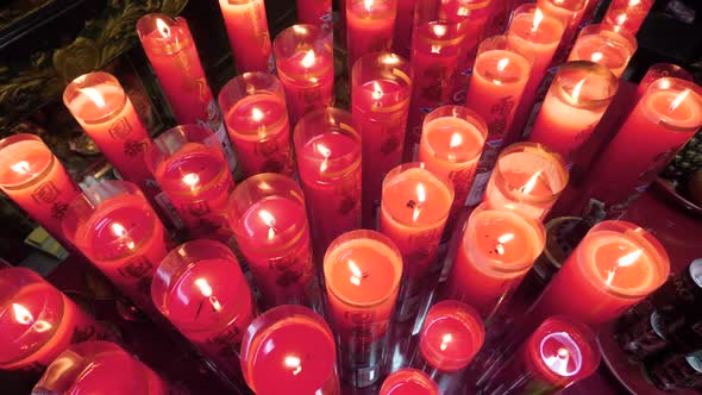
Operator: How wide is the red candle at pixel (380, 120) from the gripper's point of view, in inches? Round it.
Robot: 2
Operator: How far away does the red candle at pixel (380, 120) sit from the point where this was shot, in inches? Round it.
Robot: 22
